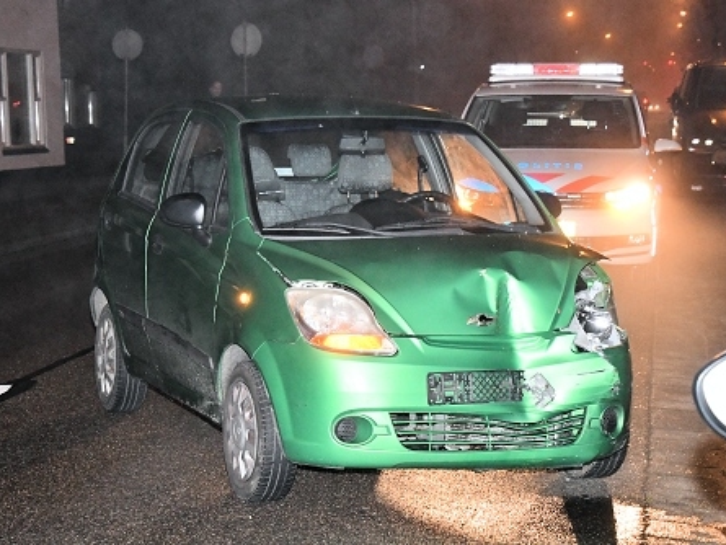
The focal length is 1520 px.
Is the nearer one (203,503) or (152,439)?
(203,503)

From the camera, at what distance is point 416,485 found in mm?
6389

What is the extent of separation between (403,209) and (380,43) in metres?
48.1

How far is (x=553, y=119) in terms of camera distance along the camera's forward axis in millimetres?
13186

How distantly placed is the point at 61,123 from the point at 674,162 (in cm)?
1399

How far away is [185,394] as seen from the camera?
678 cm

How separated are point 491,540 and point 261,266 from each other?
1418 mm

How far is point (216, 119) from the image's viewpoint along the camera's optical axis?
6996 mm

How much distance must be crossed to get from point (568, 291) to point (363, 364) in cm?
93

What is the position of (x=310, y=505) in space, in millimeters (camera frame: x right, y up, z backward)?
(-209, -933, -6083)

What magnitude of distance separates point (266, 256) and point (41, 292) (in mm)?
7731

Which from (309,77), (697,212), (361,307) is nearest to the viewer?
(361,307)

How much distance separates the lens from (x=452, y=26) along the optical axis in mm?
60886

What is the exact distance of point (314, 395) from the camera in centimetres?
561

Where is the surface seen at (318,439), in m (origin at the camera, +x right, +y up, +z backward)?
(-0.16, -0.62, -5.63)

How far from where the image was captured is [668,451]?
23.0 ft

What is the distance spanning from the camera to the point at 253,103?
23.5ft

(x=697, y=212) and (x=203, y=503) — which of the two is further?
(x=697, y=212)

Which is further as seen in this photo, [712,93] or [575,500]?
[712,93]

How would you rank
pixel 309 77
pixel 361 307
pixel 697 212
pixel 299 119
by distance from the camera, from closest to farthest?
pixel 361 307
pixel 299 119
pixel 697 212
pixel 309 77

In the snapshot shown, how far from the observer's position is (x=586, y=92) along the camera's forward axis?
12981 mm

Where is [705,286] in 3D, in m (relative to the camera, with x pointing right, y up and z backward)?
(2.98, -0.12, -13.17)

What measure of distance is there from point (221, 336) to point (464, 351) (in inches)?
43.2
